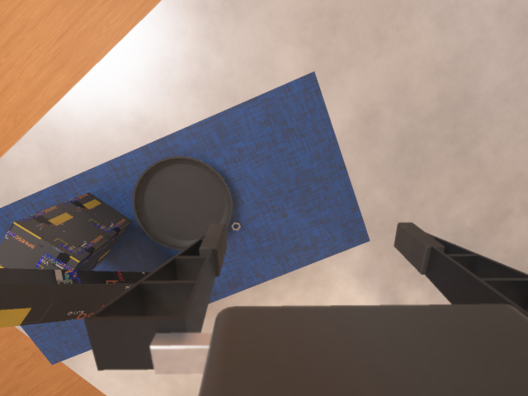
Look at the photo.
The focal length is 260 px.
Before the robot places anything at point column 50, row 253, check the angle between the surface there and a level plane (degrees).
0
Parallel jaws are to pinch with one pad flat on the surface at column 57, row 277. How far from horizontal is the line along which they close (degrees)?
0
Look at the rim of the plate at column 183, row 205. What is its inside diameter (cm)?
14.1
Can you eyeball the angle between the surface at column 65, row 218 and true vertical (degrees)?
0
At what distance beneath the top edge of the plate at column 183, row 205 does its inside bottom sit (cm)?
1.0
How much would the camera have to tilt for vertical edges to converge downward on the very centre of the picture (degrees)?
15
